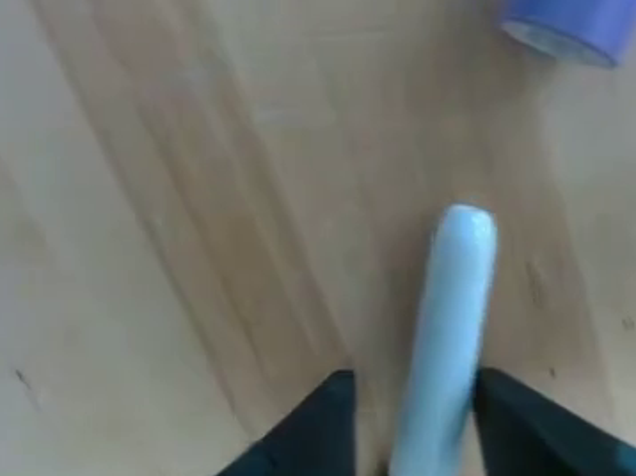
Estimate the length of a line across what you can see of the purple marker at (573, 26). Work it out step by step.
Physical span ≈ 1.7 cm
Edges: (503, 26), (635, 26)
Apparent span = 635 - 503 = 132 px
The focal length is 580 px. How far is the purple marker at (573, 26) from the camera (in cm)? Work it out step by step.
Depth = focal length × physical span / apparent span = 580 × 1.7 / 132 = 7.5 cm
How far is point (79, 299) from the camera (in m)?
0.104
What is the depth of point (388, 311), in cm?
10.3
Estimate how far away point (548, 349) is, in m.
0.105
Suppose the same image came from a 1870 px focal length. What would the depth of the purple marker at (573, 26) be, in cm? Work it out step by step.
Depth = focal length × physical span / apparent span = 1870 × 1.7 / 132 = 24.1 cm
